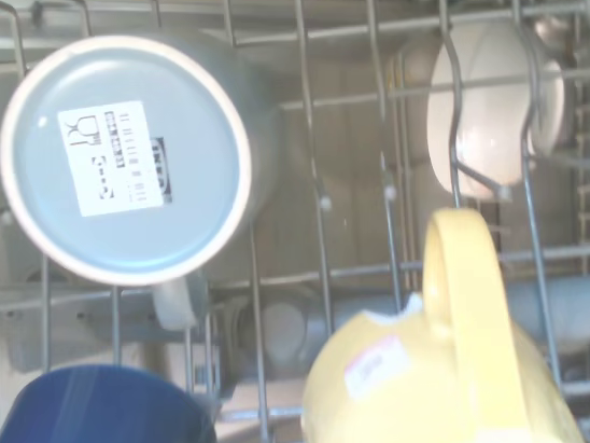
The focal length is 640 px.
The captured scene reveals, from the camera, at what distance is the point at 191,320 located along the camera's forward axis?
0.789ft

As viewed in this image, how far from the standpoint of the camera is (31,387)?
0.25 m

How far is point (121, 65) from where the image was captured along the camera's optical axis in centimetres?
19.4

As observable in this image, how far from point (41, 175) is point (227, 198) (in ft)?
0.19

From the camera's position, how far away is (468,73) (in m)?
0.48

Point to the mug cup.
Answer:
(441,399)

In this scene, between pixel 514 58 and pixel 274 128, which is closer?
pixel 274 128

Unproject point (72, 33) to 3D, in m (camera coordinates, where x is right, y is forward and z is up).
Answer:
(-0.141, 0.418, 0.119)

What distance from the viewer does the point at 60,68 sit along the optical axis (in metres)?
0.19

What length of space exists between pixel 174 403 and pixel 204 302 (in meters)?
0.04

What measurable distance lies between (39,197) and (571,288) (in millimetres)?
228

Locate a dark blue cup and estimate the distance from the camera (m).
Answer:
(92,425), 0.230 m

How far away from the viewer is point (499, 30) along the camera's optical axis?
49.0cm

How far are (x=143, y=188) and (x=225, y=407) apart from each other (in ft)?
0.48

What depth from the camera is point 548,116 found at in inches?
20.83

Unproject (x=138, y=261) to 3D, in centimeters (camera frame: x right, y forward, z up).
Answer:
(-4.9, 20.3, -1.2)

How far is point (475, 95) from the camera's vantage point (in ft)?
1.59

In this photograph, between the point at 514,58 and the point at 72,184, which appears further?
the point at 514,58

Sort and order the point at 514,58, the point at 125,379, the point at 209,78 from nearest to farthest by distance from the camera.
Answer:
the point at 209,78, the point at 125,379, the point at 514,58

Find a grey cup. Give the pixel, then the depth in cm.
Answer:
[130, 161], 20.1 cm
